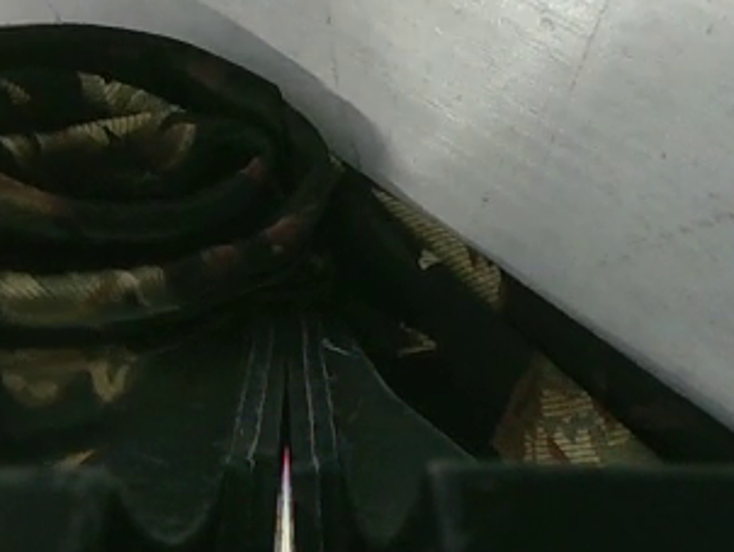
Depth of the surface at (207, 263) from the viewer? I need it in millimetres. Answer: The depth is 124 millimetres.
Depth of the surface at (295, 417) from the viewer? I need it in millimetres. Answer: The depth is 96 millimetres.
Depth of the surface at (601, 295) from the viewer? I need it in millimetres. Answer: The depth is 138 millimetres.
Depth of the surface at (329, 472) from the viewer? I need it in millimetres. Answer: The depth is 81 millimetres.
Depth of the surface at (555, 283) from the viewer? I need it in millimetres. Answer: The depth is 140 millimetres.
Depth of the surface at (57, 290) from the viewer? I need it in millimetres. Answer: The depth is 112 millimetres.
